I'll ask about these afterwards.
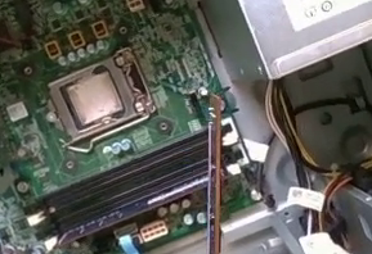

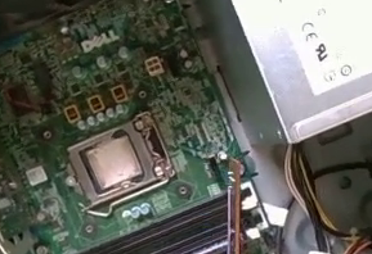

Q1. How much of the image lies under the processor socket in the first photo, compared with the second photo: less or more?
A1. more

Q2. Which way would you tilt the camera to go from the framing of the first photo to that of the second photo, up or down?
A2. up

